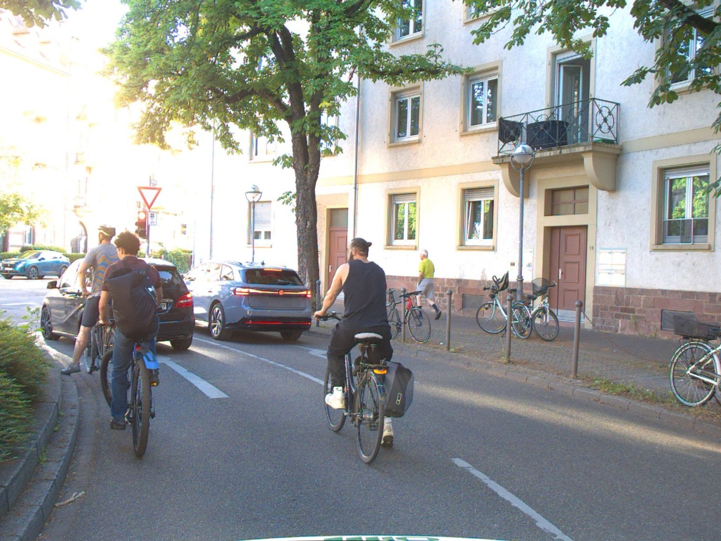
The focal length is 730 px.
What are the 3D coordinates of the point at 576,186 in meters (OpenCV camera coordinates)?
(5.18, -1.91, 17.58)

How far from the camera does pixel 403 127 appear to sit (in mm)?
26040

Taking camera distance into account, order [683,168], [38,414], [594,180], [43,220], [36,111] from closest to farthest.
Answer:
[38,414], [683,168], [594,180], [43,220], [36,111]

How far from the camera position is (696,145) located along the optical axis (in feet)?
47.8

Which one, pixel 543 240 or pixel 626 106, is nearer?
pixel 626 106

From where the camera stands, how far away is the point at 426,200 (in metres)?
21.6

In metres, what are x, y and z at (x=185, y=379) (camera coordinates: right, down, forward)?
(-2.30, 1.37, 9.54)

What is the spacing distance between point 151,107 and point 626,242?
13.7 m

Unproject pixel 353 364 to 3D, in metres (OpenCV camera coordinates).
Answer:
(-0.06, 0.78, 6.38)

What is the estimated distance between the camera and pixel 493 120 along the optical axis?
2037 cm

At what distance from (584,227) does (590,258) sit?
0.84 metres

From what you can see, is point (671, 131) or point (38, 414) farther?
point (671, 131)

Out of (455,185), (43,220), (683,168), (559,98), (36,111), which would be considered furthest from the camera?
(36,111)

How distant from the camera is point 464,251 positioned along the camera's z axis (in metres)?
20.4

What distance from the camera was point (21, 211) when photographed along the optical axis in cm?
4814

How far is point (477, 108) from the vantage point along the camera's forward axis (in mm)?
20821

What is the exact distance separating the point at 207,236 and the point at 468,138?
1243cm

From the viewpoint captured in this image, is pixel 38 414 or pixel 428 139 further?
pixel 428 139

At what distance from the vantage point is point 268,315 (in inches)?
544

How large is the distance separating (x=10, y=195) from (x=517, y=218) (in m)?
39.5

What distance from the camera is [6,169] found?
153ft

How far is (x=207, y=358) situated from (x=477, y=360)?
4346 millimetres

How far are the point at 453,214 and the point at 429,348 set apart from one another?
8.02 meters
